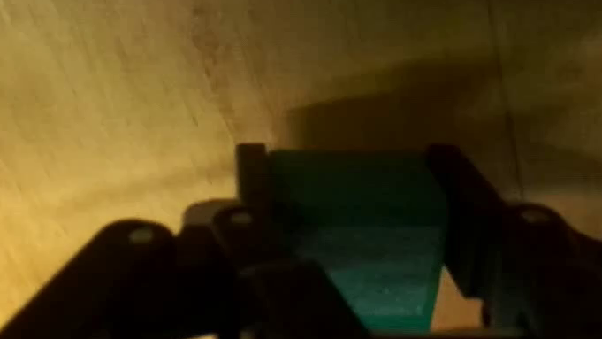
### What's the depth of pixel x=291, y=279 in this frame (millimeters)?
98 millimeters.

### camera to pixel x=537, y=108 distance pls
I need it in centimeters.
18.5 centimeters.

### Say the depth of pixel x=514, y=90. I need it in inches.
7.2 inches.

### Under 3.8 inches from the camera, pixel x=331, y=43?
No.

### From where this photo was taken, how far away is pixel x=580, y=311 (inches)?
3.8 inches.

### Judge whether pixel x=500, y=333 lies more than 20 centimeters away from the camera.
No.

